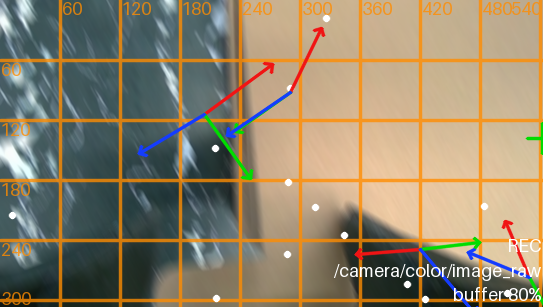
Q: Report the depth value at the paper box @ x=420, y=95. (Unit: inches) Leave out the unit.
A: 8.0
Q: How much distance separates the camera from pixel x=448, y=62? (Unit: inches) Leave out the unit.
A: 8.3
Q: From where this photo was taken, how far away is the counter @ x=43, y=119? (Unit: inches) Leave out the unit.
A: 10.0
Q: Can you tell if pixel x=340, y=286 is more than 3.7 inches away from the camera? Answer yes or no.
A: Yes
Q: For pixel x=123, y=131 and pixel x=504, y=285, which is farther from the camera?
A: pixel x=123, y=131
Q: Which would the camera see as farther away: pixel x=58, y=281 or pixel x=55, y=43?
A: pixel x=55, y=43
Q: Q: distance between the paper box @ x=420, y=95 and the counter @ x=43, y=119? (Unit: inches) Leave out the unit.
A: 10.4
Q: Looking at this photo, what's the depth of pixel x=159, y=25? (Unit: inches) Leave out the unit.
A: 10.4
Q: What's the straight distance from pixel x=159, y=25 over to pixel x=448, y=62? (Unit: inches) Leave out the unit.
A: 8.0
